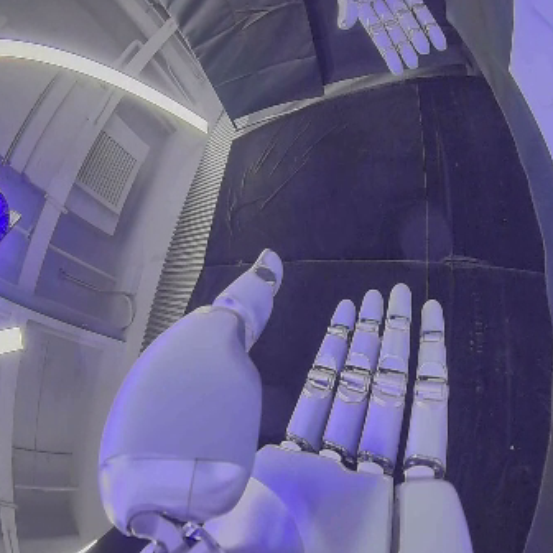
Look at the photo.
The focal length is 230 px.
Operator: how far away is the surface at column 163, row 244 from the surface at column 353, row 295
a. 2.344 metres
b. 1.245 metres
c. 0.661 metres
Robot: b
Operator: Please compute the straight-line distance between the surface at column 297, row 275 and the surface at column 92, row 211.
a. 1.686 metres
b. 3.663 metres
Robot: a
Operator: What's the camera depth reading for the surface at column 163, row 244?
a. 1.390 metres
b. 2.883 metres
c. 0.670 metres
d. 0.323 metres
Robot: a
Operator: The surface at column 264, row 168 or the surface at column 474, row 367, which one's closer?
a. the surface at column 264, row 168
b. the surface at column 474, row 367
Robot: b
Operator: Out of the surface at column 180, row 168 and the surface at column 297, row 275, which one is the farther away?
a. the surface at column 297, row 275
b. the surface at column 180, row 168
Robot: b
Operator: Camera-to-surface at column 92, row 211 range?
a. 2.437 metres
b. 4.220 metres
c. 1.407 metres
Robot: c
